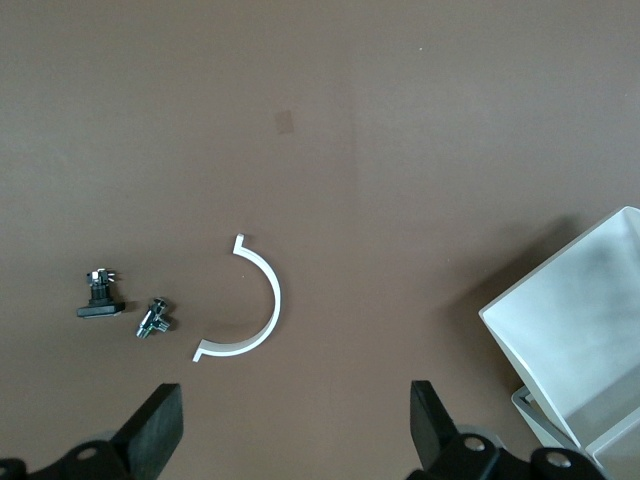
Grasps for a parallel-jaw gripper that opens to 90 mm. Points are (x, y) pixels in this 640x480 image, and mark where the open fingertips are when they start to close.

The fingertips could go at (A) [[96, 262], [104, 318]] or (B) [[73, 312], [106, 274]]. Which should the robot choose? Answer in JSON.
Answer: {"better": "A", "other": "slips"}

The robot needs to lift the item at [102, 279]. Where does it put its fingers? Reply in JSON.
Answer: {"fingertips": [[70, 308], [128, 290]]}

